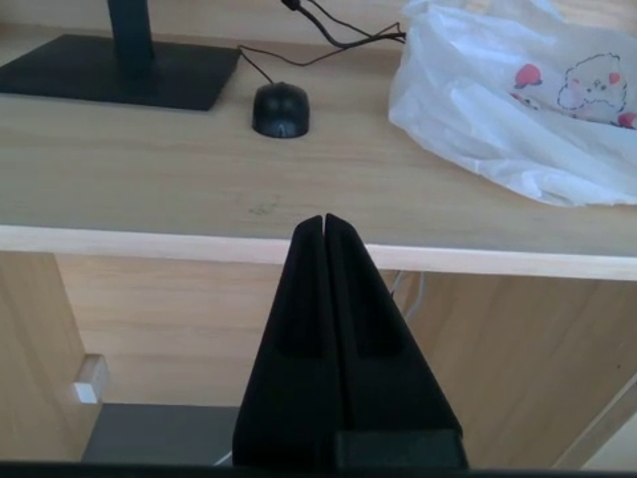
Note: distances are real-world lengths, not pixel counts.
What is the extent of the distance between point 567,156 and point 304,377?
0.993 feet

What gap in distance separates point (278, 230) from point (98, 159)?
0.154m

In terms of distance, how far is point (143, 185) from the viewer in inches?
11.37

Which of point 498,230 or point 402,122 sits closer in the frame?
point 498,230

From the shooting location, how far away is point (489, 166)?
1.072ft

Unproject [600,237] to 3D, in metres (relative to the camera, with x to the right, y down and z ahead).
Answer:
(0.185, -0.001, 0.296)

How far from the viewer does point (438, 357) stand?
2.477 ft

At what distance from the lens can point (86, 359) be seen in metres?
0.961

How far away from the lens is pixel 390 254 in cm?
26.4

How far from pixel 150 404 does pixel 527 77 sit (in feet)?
3.575

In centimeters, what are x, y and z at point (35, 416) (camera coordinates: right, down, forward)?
(-52.9, 33.1, 75.9)

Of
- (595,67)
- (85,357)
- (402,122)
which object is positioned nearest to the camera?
(402,122)

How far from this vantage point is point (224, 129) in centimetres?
37.3

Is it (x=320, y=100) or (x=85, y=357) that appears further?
(x=85, y=357)

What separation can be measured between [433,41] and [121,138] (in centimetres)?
27.6

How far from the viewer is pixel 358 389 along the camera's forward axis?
67 mm

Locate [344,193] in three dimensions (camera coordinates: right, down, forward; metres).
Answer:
(0.017, -0.032, 0.309)

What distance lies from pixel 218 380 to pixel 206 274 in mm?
353

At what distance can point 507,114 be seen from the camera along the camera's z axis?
0.318 meters

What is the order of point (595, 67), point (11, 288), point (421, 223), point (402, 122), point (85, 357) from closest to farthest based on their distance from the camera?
point (421, 223) < point (402, 122) < point (595, 67) < point (11, 288) < point (85, 357)

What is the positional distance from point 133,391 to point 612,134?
112.7 centimetres

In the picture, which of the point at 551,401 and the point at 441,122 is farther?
the point at 551,401

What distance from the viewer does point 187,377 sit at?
1.054m
